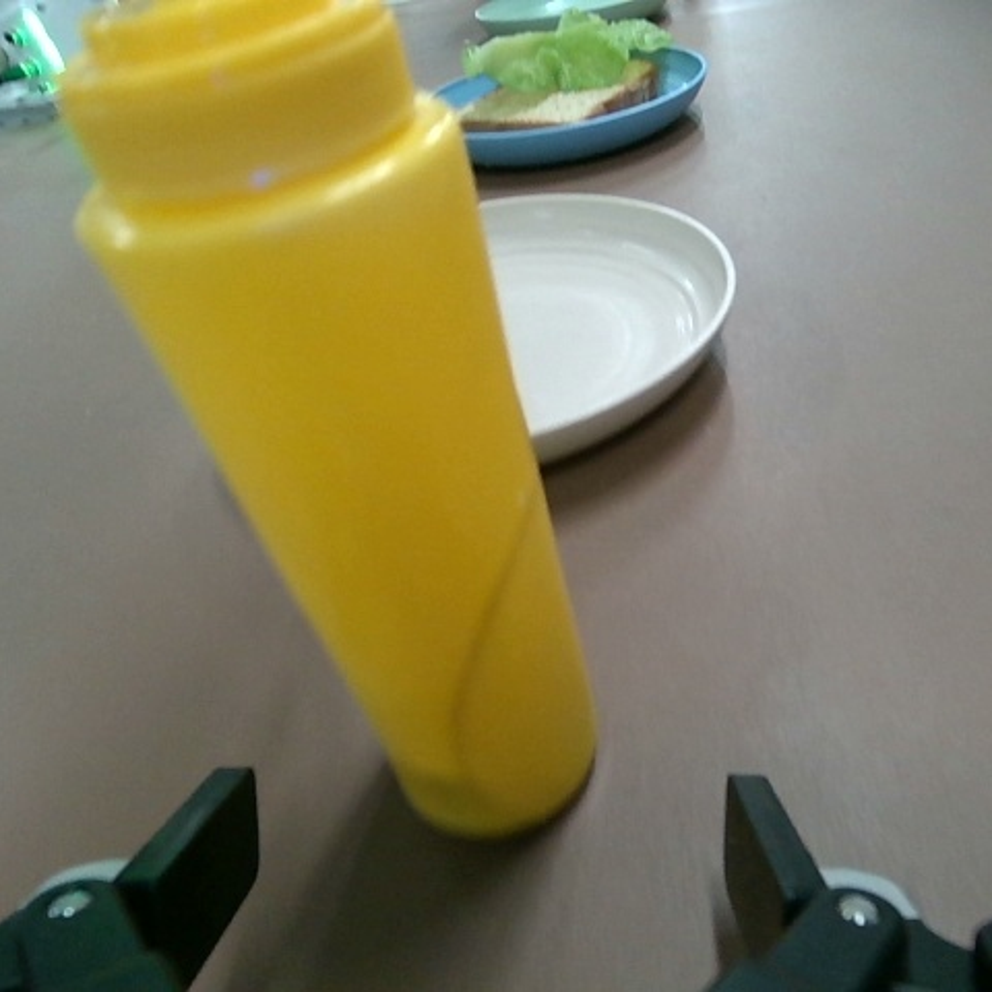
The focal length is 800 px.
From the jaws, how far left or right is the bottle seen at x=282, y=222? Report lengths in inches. About 0.7 inches left, I think.
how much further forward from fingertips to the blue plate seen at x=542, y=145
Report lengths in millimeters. 332 millimeters.
